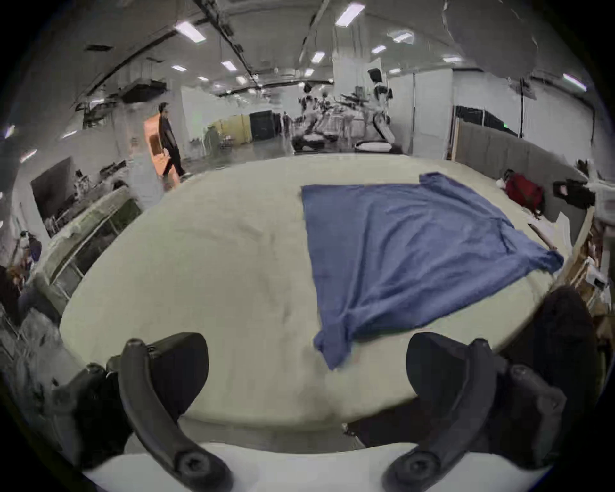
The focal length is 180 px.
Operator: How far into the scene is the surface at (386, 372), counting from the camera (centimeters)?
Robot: 15 centimeters
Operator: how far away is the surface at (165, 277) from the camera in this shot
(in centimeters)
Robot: 27 centimeters
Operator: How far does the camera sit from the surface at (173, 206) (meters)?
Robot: 0.57 meters
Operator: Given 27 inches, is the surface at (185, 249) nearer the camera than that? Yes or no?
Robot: yes
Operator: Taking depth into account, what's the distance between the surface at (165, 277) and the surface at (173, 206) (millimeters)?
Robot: 452 millimeters
